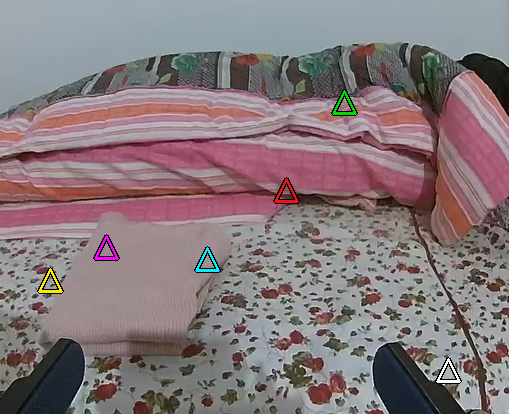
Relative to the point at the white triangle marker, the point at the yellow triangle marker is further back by 6.2in.
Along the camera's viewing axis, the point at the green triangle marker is 25.8in out.
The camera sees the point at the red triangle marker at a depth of 24.5in.
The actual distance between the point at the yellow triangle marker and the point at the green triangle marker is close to 24.6in.
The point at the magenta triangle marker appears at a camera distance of 18.4in.
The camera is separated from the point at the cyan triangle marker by 17.2in.
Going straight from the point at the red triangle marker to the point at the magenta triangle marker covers 12.9in.
